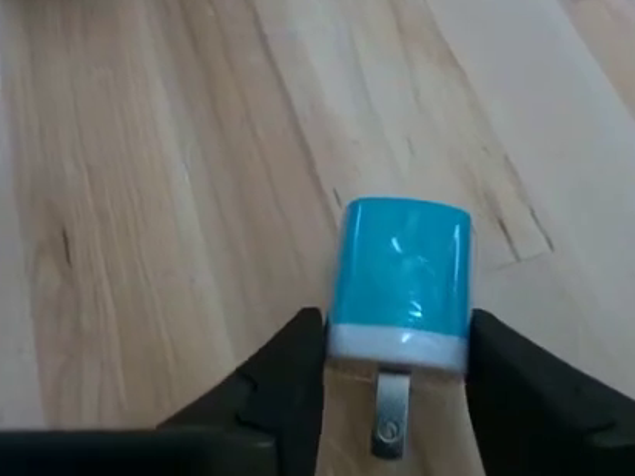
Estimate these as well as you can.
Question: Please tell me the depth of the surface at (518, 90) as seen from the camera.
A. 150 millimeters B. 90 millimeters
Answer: A.

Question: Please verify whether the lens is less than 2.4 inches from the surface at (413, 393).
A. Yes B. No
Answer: B.

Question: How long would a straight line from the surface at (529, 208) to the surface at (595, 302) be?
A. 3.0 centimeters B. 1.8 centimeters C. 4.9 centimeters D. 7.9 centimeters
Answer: A.

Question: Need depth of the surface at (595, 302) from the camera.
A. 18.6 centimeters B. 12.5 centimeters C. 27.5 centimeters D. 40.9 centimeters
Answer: B.

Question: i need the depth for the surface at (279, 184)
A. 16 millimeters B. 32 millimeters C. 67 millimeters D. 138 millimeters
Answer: D.

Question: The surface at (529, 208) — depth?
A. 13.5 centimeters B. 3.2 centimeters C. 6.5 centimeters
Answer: A.

